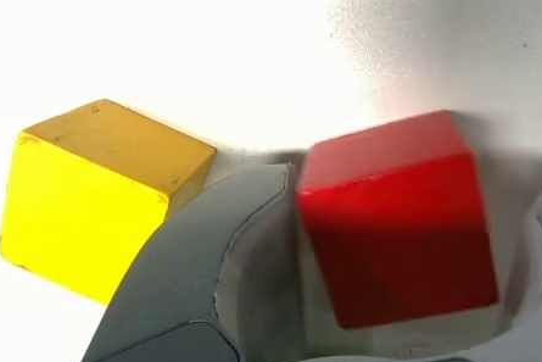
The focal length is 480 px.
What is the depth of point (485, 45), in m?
0.126
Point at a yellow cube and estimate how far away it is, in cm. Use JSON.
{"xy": [87, 196], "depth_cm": 11.7}
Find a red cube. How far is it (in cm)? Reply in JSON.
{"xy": [400, 224], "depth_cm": 10.7}
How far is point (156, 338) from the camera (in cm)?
7.3
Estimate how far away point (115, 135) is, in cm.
13.0
